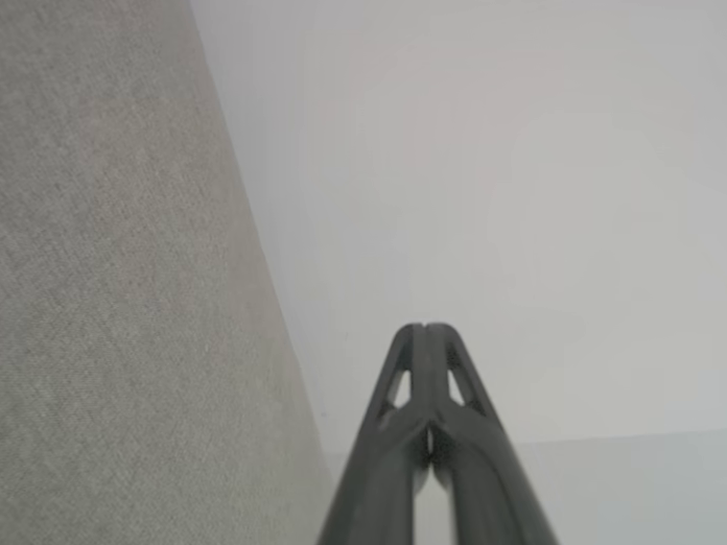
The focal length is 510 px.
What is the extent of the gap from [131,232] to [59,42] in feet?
0.275

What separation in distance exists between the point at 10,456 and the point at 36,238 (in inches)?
2.96

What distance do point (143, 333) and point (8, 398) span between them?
0.249 feet

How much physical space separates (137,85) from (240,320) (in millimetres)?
170

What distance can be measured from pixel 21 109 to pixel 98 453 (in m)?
0.137

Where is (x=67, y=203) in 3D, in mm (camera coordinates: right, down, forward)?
(-116, -28, 214)

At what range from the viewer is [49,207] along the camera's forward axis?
8.10 inches

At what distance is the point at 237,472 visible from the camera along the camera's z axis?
35.2cm

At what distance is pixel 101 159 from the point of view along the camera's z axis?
23.6cm

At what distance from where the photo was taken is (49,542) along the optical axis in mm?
198

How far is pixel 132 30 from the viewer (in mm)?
272

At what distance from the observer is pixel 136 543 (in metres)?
0.245

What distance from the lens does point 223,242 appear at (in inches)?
14.08

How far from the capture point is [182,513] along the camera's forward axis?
282 mm

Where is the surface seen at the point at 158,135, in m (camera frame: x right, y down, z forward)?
(-0.109, -0.074, 0.287)

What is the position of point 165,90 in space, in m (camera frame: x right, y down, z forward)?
(-0.111, -0.103, 0.300)

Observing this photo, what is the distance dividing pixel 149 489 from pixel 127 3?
0.241 meters

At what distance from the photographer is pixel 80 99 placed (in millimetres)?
227
